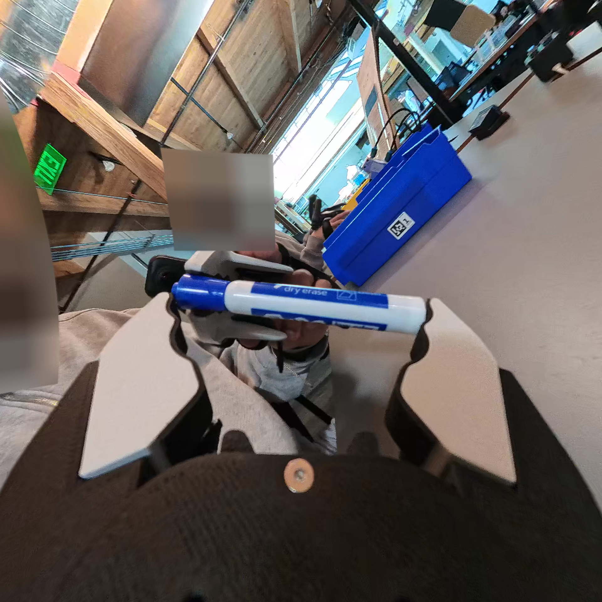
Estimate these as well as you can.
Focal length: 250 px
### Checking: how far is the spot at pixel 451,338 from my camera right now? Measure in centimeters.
9.3cm.

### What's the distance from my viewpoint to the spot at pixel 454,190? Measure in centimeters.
43.4cm.

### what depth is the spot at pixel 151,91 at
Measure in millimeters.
1852mm.

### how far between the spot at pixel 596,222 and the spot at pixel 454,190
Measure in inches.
11.6in.

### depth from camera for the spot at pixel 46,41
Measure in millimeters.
1381mm.

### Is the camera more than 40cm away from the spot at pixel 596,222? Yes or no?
No.

